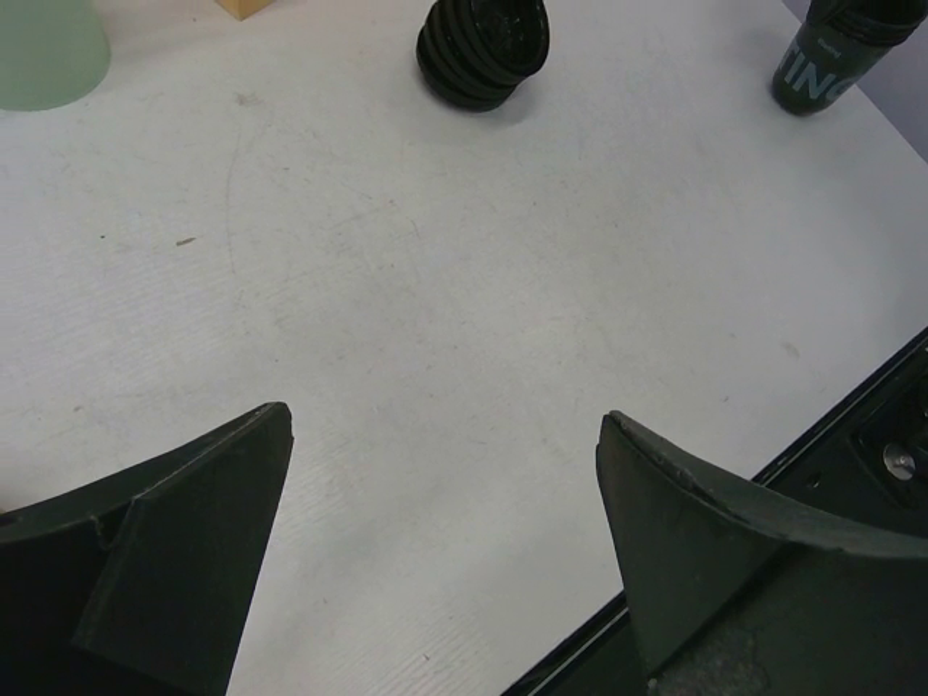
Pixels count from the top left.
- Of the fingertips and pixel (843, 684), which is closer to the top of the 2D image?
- The fingertips are closer to the top edge than pixel (843, 684).
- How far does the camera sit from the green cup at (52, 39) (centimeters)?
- Along the camera's viewing axis, the green cup at (52, 39) is 35 centimeters out.
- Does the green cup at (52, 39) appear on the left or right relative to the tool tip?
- For alignment with the green cup at (52, 39), the direction of travel is left.
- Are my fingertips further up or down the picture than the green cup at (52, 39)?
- The fingertips are further down in the picture.
